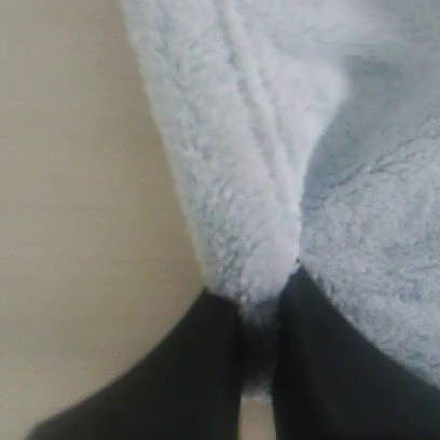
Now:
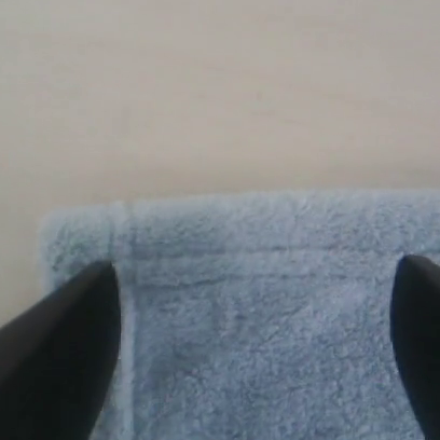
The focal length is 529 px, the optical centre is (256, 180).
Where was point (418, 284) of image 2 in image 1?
on the gripper
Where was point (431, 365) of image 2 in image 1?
on the gripper
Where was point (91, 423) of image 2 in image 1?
on the gripper
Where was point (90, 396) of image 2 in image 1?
on the gripper
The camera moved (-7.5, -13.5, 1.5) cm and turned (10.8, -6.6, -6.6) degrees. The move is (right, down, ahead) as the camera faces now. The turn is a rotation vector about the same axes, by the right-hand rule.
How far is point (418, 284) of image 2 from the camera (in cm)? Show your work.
In image 1: it moves with the camera, so can't triangulate
Estimated depth ≈ 10.4 cm
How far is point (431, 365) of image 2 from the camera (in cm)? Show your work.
In image 1: it moves with the camera, so can't triangulate
Estimated depth ≈ 9.9 cm
